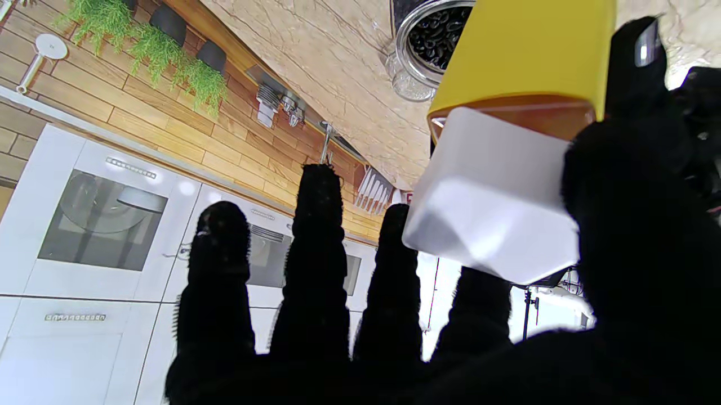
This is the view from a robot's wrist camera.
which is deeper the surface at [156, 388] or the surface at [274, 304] The surface at [274, 304].
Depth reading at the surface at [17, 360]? Approx. 0.355 m.
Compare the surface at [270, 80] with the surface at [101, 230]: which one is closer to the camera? The surface at [101, 230].
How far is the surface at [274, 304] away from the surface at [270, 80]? Approx. 0.509 m.
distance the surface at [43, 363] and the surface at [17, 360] Approx. 0.027 m.
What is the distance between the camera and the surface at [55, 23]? Approx. 0.387 m.
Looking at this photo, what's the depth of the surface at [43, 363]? Approx. 0.375 m.
